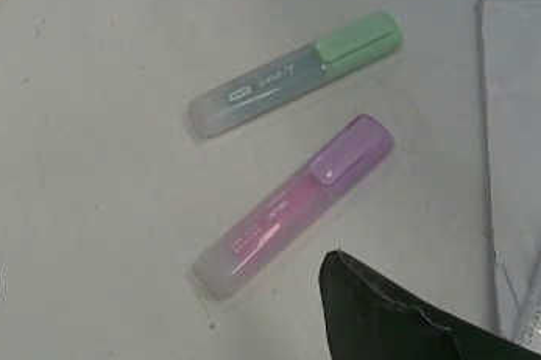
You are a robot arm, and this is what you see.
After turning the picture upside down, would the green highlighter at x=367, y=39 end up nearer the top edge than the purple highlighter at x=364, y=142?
No.
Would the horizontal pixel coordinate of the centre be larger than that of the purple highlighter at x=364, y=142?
No.
